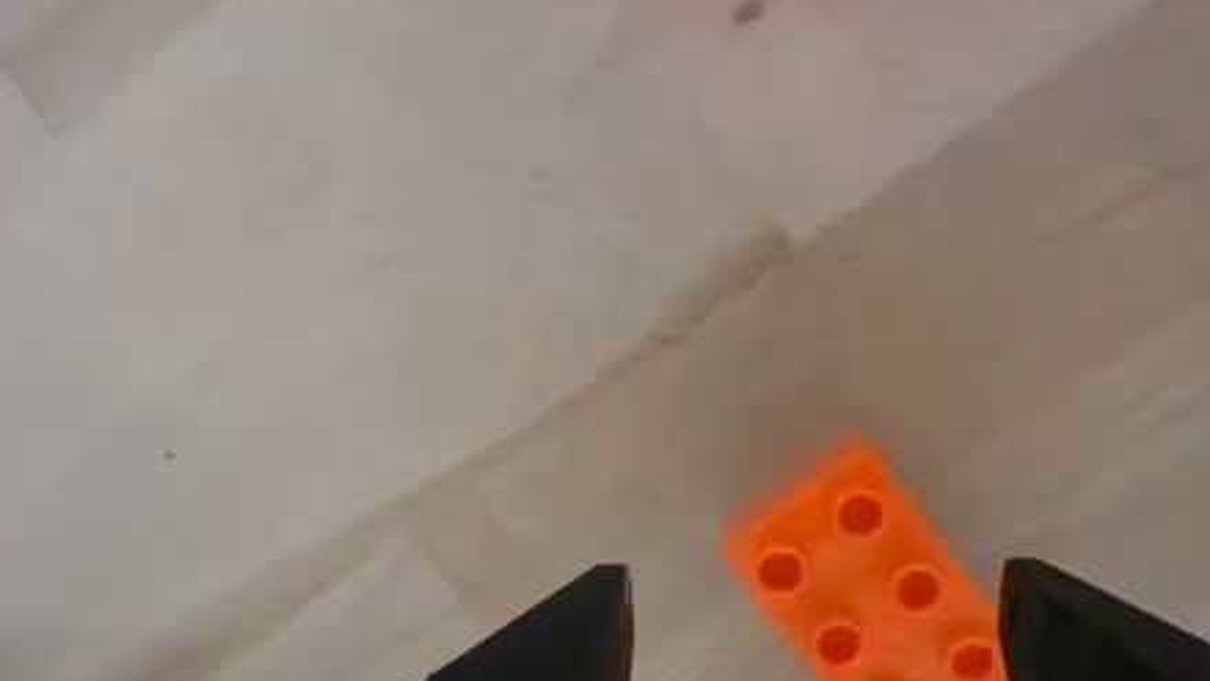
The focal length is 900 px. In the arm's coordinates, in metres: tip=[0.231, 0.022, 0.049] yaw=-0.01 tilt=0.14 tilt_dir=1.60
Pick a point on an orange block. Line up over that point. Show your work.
Orange block: at (886, 621)
Going straight down, the gripper lands at: (798, 514)
Error right in the picture ≈ 0.014 m
Error up in the picture ≈ -0.019 m
Picture right, in the arm's axes = (cos(yaw), sin(yaw)) = (cos(-0.01), sin(-0.01)) = (1.000, -0.010)
Picture up, in the arm's axes = (-sin(yaw), cos(yaw)) = (0.010, 1.000)
Move = error right × picture right + error up × picture up = 0.014 × (1.000, -0.010) + (-0.019) × (0.010, 1.000) = (0.014, -0.019) m
Goal = tip + move = (0.231, 0.022) + (0.014, -0.019) = (0.245, 0.003) m
Distance to move = √(0.014² + (-0.019)²) = 0.024 m
Lined up before the move (within 0.02 m)? 0.024 ≥ 0.02, so no
